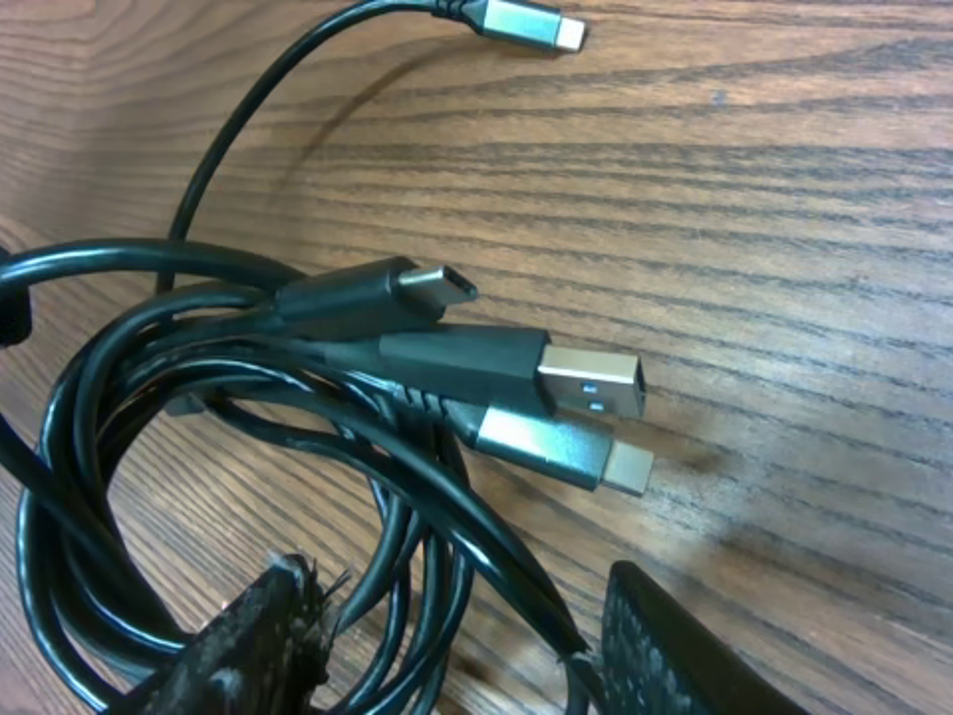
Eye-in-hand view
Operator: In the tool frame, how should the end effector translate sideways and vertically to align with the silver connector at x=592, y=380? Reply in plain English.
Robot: To line the gripper up with the silver connector at x=592, y=380 in its own frame, it should move 2 cm right and 3 cm up.
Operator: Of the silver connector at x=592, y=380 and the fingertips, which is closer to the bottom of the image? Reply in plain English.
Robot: The fingertips are closer to the bottom edge than the silver connector at x=592, y=380.
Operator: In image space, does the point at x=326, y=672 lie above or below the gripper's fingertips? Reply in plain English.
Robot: In the photo, the point at x=326, y=672 is below the gripper's fingertips.
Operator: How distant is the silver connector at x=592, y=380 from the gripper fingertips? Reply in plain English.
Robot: The silver connector at x=592, y=380 is located 4 cm from the end effector's fingertips.
